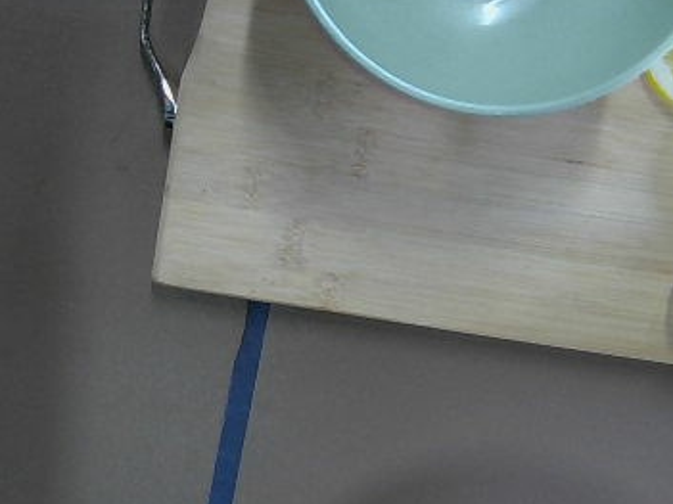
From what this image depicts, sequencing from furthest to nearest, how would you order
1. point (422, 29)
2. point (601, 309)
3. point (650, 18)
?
point (601, 309) → point (422, 29) → point (650, 18)

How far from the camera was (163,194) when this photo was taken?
1.102 ft

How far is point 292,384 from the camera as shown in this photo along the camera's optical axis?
0.355 metres

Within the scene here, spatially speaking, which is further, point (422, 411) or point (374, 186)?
point (422, 411)

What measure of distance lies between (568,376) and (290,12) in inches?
7.19

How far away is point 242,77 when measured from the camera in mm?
326

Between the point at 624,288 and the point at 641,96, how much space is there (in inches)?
2.96

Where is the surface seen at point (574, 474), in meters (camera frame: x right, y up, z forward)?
(0.097, -0.091, 0.375)

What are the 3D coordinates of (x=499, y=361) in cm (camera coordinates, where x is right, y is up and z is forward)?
(6.5, -4.4, 36.3)

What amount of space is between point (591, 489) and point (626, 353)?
0.196 feet

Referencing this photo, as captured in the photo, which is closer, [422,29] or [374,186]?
[422,29]

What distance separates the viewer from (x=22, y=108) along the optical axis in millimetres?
326

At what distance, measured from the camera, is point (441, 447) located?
1.201ft

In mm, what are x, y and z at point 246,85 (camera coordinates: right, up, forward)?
(-34, 62, 327)

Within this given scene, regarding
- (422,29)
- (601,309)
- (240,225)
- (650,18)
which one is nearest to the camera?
(650,18)

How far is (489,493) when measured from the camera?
0.372m

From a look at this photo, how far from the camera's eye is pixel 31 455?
34.7 cm

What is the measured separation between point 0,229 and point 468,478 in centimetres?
21.1

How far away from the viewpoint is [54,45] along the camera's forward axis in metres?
0.324

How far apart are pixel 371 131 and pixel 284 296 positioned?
2.80 inches

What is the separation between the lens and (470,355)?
36.1cm

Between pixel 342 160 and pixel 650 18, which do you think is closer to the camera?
pixel 650 18

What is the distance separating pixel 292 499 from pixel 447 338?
0.297 ft
